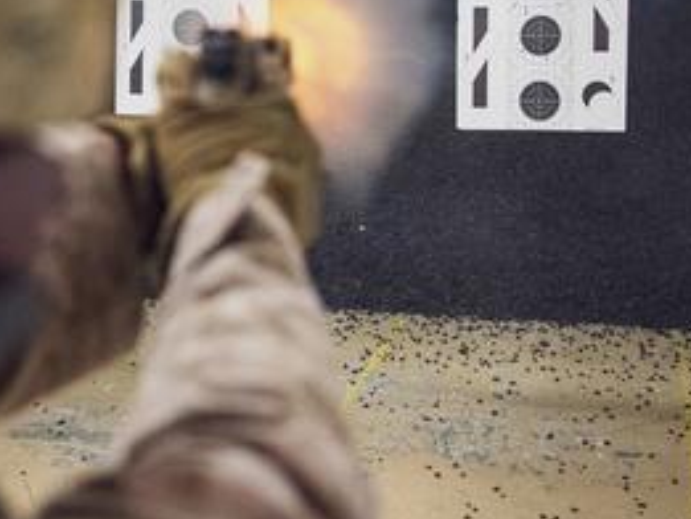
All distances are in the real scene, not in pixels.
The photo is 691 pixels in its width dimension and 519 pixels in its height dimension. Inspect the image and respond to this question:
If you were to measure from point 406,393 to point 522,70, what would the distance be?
6.19 ft

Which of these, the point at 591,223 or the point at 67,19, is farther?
the point at 591,223

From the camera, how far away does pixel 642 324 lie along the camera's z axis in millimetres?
5132

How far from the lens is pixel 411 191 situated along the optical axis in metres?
5.37

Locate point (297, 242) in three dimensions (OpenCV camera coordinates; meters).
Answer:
(-0.03, -0.01, 0.80)

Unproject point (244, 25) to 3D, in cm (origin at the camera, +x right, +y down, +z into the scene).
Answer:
(-8, -19, 103)

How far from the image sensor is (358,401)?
3.86 m

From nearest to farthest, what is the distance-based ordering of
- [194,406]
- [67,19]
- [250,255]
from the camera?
1. [67,19]
2. [194,406]
3. [250,255]

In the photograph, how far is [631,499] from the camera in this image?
3.00 m

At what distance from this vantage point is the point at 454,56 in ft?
17.5

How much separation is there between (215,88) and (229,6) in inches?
184

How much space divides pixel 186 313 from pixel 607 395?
11.3 feet

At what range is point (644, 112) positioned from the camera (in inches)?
204

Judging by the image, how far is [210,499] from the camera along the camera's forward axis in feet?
1.69

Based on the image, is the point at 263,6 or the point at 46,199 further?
the point at 263,6

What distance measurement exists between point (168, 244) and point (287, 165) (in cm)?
10

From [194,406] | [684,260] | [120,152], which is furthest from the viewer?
[684,260]

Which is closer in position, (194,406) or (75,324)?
(194,406)

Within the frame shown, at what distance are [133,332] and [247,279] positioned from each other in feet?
0.59

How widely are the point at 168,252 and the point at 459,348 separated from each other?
154 inches

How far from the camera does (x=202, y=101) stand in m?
0.91

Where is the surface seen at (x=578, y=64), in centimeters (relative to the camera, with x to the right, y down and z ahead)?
(97, -81, 525)

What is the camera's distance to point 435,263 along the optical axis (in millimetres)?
5327
